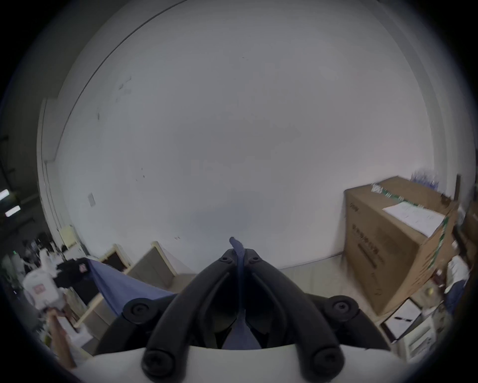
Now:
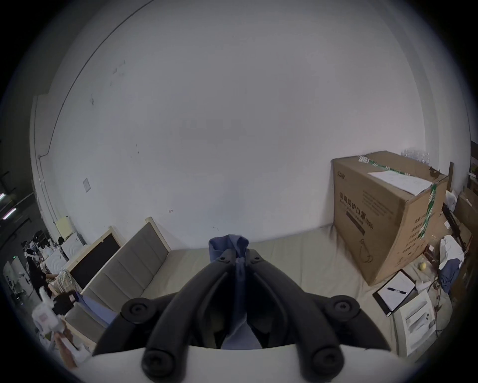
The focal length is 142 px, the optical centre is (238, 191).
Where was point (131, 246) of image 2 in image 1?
[136, 272]
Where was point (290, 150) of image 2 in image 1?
[303, 182]
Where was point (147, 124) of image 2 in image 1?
[153, 148]
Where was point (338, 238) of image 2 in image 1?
[349, 269]
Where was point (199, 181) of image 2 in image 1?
[207, 211]
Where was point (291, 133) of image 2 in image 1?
[305, 163]
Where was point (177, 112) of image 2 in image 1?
[185, 137]
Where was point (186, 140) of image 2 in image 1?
[194, 169]
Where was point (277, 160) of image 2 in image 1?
[289, 192]
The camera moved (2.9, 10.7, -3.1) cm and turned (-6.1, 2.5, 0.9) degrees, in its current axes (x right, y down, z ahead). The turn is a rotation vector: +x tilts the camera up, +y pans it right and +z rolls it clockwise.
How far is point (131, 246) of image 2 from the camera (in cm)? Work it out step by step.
Match in image 1: (136, 272)
Lens distortion: too large to triangulate
Estimated depth ≈ 82.1 cm
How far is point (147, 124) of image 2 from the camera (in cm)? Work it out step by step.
Match in image 1: (153, 148)
Lens distortion: too large to triangulate
Estimated depth ≈ 82.4 cm
